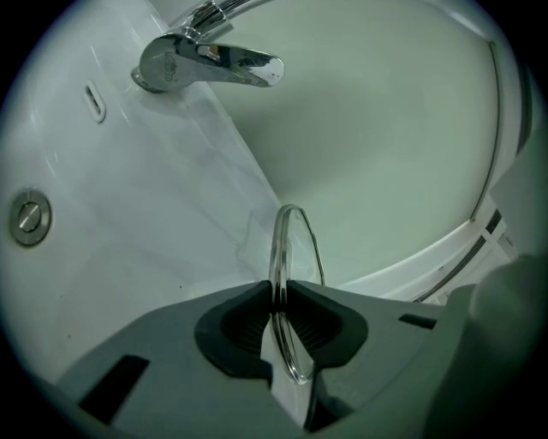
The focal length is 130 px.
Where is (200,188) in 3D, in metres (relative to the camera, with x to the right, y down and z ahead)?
(-0.097, -0.040, 0.153)

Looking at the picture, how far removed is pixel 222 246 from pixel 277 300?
5.07 inches

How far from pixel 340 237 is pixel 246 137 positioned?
0.508m

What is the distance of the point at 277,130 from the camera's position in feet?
0.890

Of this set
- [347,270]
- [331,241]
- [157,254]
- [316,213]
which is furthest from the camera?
[347,270]

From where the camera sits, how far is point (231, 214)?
196 mm

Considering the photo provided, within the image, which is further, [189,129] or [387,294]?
[387,294]

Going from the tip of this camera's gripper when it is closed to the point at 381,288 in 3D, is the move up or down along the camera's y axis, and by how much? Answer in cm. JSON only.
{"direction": "down", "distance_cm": 51.2}

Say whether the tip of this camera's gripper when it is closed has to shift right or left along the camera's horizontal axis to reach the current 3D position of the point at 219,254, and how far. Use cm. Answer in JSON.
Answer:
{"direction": "left", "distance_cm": 9.4}

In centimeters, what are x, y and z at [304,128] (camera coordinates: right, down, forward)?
(7.0, -21.9, 26.9)

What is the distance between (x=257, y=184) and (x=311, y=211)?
0.882ft

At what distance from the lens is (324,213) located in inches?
16.98

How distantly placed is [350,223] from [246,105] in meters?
0.513

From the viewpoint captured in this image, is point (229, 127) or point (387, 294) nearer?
point (229, 127)

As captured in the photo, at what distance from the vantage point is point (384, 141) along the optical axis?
0.279 meters

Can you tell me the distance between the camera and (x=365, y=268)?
2.466ft

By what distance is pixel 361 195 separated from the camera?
394 mm

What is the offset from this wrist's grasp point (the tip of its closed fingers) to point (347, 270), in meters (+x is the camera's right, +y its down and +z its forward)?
(0.454, 0.276, 0.627)

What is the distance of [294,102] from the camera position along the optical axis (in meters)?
0.232

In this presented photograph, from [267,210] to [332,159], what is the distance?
0.241 m

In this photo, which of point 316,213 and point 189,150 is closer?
point 189,150

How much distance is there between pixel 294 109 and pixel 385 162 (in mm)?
323

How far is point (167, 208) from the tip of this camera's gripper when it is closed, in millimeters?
151

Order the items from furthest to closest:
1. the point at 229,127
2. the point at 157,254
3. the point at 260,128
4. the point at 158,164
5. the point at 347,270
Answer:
the point at 347,270
the point at 260,128
the point at 229,127
the point at 157,254
the point at 158,164

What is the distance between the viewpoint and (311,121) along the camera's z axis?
25.9cm

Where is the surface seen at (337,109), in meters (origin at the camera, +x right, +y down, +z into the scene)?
(0.151, -0.266, 0.239)

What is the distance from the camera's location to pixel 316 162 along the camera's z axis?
0.323 m
